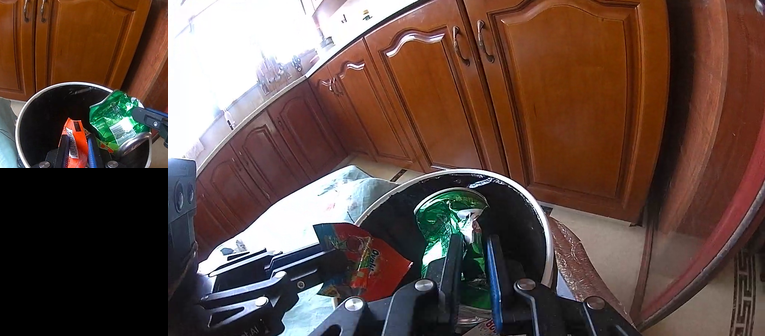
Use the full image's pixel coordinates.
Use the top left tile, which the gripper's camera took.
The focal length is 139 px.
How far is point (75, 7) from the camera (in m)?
0.434
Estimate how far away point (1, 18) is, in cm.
44.0
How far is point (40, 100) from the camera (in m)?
0.216
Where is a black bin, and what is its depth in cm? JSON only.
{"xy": [22, 129], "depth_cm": 17.0}
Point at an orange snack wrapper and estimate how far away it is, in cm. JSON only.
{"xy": [75, 147], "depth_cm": 12.1}
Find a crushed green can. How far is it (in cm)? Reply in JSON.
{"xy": [112, 118], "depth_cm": 16.8}
